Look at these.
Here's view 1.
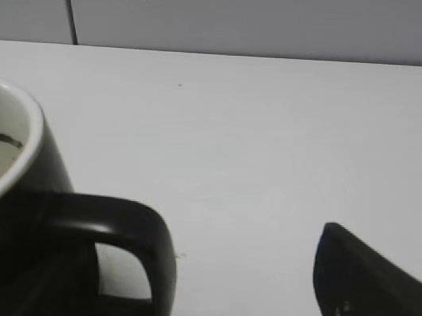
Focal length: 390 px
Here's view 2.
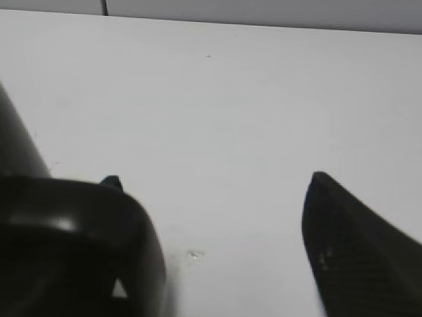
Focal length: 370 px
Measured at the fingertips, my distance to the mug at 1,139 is 6.7 cm.
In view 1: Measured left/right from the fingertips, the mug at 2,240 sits 4.6 cm to the left.
